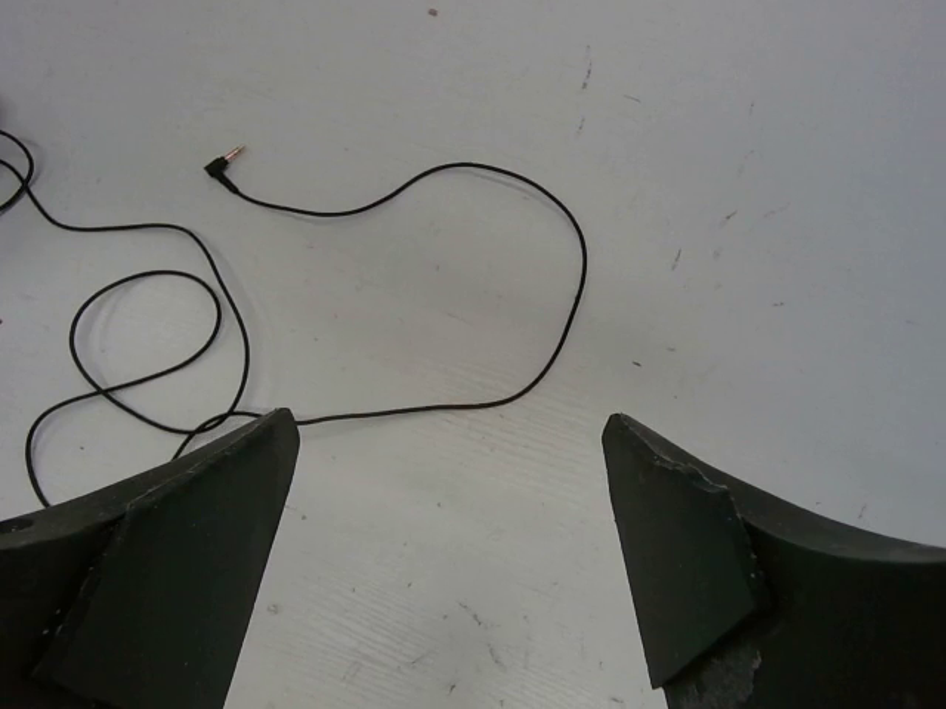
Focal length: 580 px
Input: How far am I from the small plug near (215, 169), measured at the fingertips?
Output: 28.6 cm
